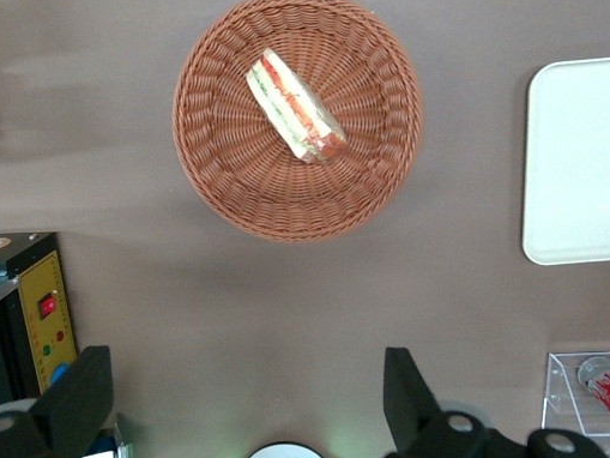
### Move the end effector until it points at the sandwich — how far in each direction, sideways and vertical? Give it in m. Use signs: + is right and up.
0.024, 0.100

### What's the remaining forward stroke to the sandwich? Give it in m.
0.353

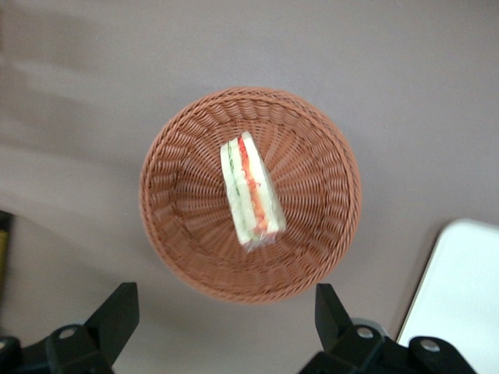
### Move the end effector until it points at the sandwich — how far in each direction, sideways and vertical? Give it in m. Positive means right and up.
0.013, 0.019

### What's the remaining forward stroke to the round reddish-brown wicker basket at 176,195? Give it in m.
0.286

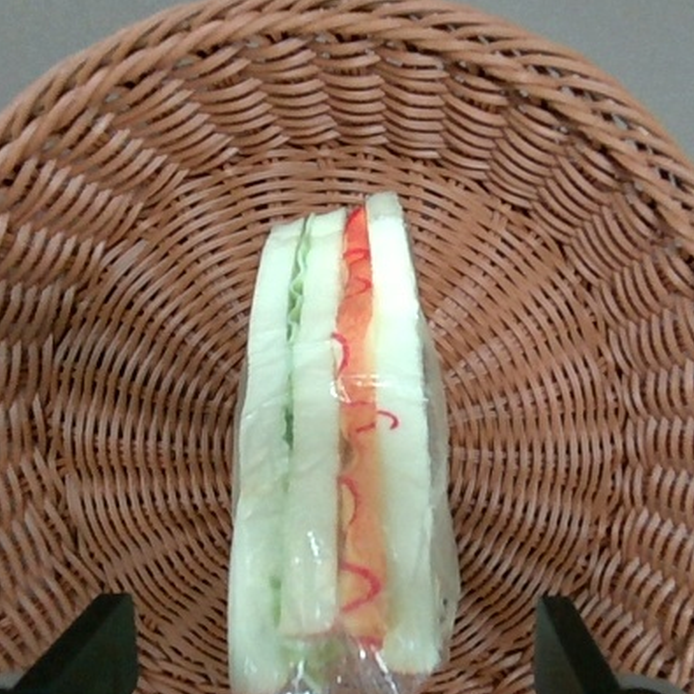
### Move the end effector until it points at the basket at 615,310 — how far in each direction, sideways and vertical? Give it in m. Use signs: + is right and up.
0.093, 0.066

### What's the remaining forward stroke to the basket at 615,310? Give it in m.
0.093

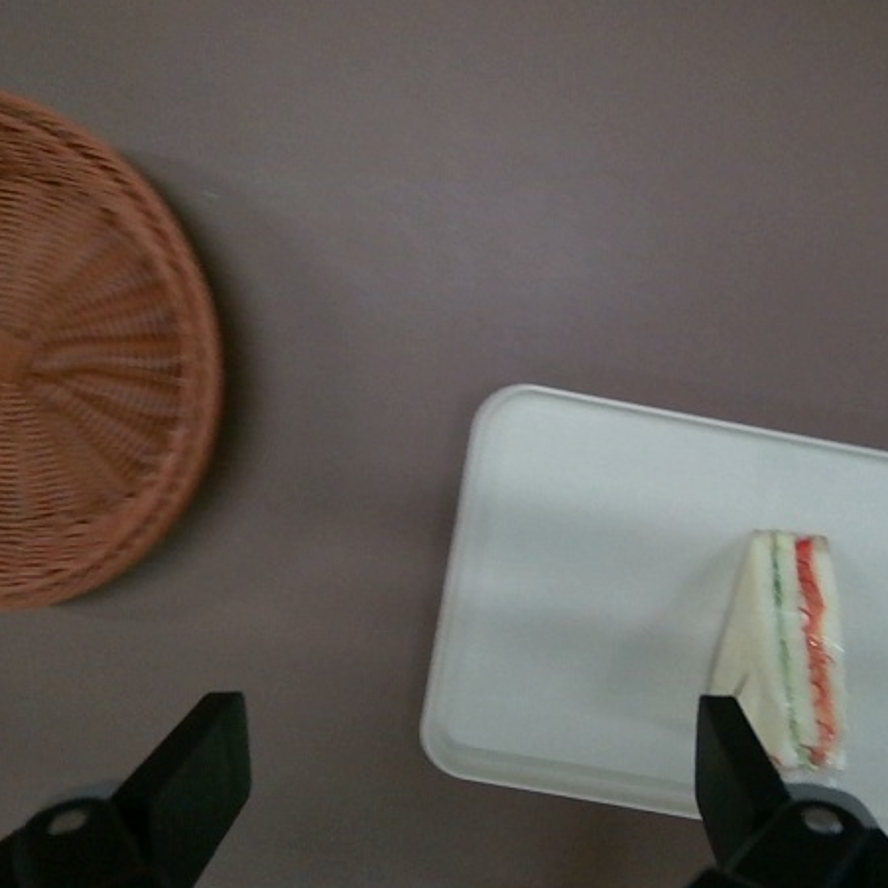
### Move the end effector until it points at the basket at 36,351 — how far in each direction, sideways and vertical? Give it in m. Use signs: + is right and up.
-0.292, 0.067

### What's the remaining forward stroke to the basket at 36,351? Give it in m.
0.319

